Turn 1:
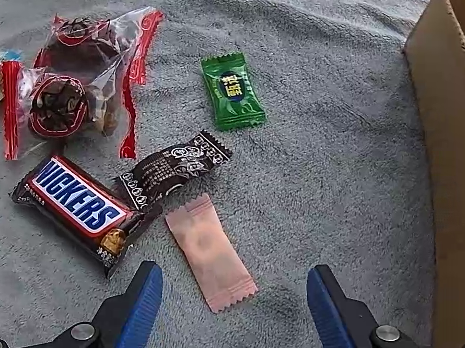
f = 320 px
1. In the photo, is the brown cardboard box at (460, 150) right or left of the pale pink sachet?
right
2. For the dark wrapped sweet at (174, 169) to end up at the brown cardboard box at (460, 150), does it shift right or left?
right
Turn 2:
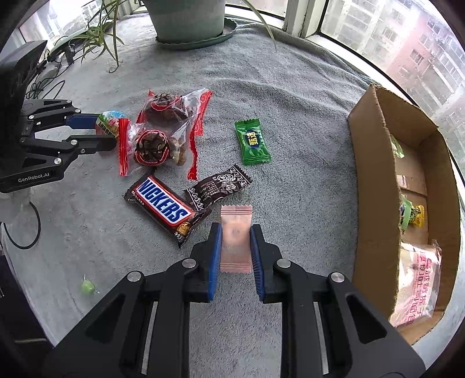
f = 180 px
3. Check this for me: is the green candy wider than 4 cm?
no
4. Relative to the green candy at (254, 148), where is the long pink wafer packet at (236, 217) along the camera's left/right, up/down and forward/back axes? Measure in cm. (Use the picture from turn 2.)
left 1.7 cm, down 5.4 cm, back 3.6 cm
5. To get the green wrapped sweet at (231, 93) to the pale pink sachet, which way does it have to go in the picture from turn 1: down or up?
down
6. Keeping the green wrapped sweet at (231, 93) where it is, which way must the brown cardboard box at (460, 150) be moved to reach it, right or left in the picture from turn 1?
left
